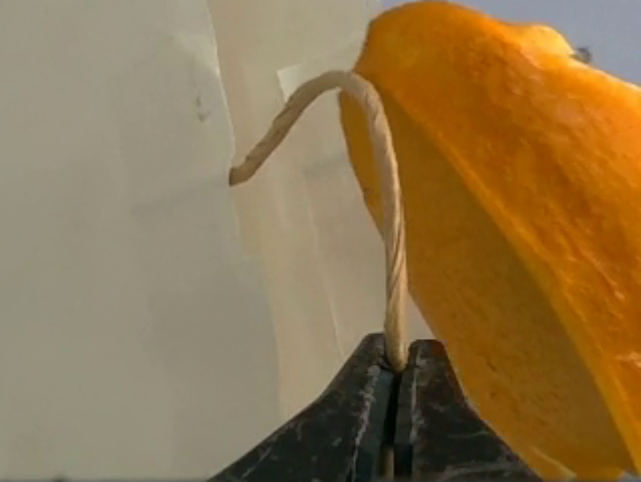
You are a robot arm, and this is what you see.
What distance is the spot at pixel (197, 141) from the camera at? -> approx. 22.0 centimetres
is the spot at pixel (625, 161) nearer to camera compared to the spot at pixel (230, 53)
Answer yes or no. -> yes
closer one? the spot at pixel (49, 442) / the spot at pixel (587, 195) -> the spot at pixel (587, 195)
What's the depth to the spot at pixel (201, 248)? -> approx. 22.2 centimetres
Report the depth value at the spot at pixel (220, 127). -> approx. 21.5 centimetres
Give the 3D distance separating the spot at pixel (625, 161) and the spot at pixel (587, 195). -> approx. 1.0 centimetres
